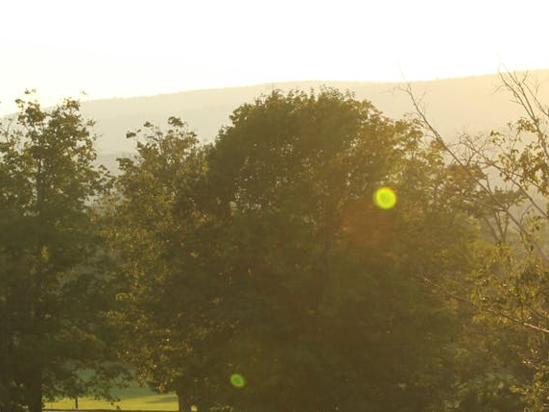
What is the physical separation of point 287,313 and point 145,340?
24.7 ft

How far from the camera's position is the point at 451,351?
46.2m

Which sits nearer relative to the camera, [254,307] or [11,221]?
[254,307]

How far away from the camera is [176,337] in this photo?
4774 centimetres

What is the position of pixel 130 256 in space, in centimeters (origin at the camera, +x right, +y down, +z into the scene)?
(-641, 227, 5460)

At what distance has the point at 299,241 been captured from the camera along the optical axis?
44.7m

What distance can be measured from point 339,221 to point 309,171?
7.24ft

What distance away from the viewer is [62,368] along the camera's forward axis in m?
60.8

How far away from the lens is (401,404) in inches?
1777

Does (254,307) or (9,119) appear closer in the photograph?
(254,307)

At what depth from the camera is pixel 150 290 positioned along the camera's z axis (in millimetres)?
49835

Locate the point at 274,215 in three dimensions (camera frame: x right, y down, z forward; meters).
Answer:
(-0.02, 0.36, 44.35)

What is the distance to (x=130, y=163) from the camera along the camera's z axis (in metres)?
59.8

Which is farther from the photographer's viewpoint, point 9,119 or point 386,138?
point 9,119

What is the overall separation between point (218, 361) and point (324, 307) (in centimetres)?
469

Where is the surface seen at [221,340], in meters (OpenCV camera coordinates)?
(-2.02, 5.11, 46.48)

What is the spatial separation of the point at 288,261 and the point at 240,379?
4.74 metres

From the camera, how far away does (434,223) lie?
46.7 metres

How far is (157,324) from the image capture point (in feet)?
157

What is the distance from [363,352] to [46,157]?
2488 cm

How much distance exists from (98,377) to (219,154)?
2041 centimetres
